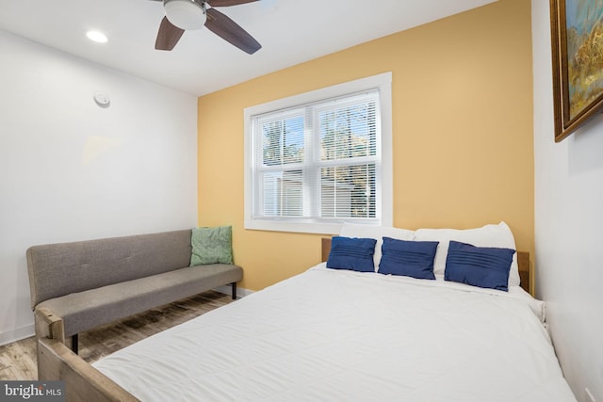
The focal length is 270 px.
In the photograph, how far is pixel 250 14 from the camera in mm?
2287

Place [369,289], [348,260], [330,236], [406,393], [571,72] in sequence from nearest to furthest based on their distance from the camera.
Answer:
[406,393] → [571,72] → [369,289] → [348,260] → [330,236]

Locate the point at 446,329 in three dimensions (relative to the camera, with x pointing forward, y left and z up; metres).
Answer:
(1.25, -0.67, -0.59)

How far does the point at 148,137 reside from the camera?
11.7 ft

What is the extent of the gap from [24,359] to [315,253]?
2622mm

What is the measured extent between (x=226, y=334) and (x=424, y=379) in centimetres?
81

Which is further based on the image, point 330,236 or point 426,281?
point 330,236

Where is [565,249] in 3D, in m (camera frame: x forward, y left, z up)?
(1.34, -1.30, -0.24)

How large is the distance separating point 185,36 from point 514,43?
281 centimetres

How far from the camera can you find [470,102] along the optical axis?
2262 mm

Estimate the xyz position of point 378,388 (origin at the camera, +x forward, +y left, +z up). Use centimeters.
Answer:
(87, -24, -60)

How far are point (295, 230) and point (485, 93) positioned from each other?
221cm

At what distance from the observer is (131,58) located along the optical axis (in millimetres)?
2998

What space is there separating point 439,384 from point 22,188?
3.57 m

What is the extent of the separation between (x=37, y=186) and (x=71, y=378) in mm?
2634

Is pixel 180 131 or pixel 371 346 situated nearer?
pixel 371 346

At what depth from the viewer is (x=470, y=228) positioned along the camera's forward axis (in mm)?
2264

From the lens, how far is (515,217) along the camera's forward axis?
2.10m

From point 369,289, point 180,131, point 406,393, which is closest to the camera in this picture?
point 406,393

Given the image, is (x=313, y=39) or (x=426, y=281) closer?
(x=426, y=281)

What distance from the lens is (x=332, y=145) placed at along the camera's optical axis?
9.84 ft

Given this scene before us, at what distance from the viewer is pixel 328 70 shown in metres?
2.98

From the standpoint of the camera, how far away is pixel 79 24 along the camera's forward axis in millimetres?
2387
